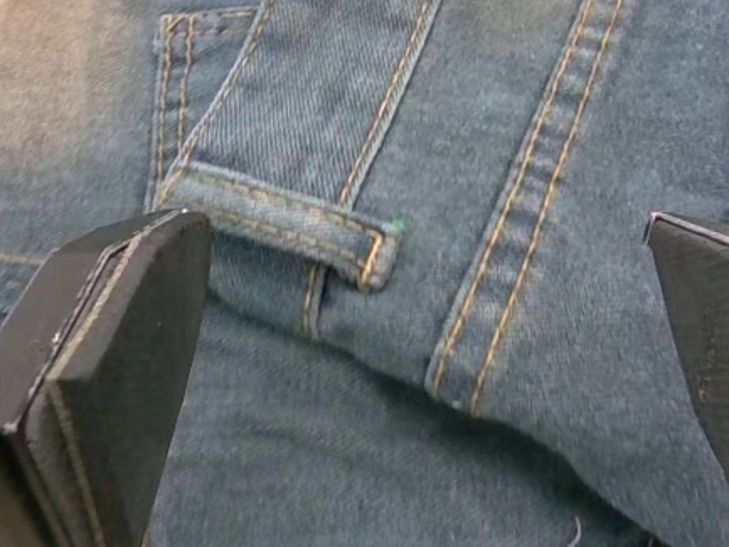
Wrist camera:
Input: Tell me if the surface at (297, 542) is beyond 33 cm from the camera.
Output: No.
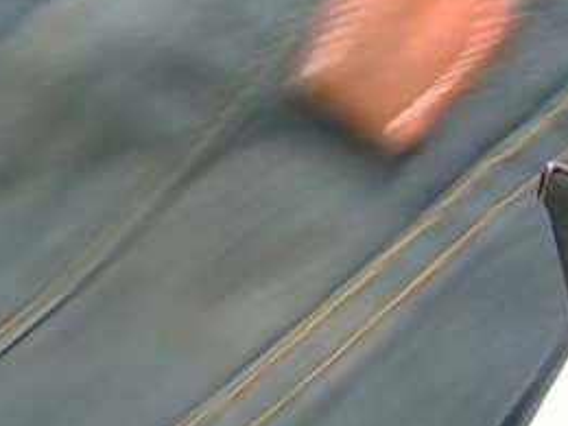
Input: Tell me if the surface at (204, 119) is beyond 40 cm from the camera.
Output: No.
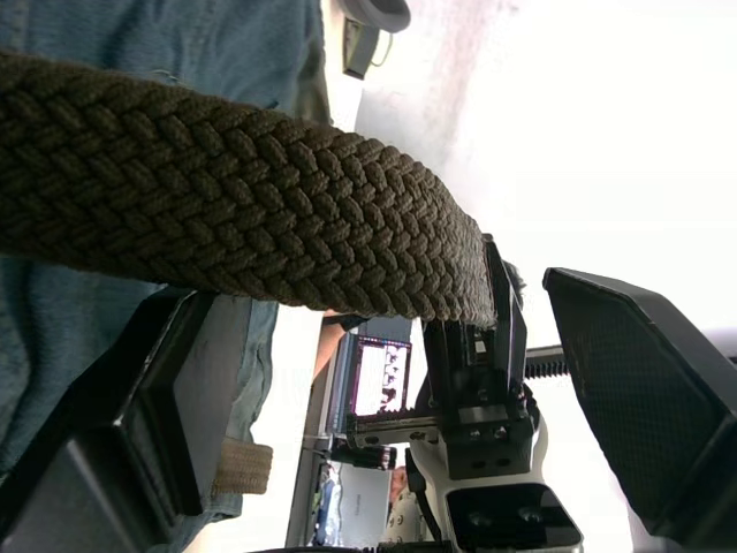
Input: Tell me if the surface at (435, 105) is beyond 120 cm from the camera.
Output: No.
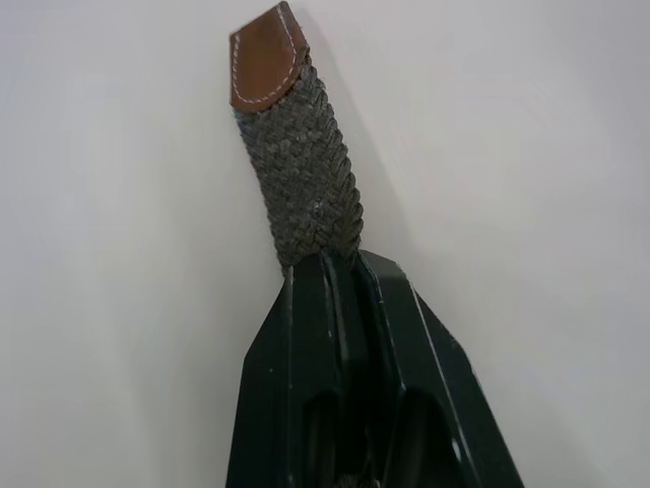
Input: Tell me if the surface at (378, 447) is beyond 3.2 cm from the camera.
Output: Yes.
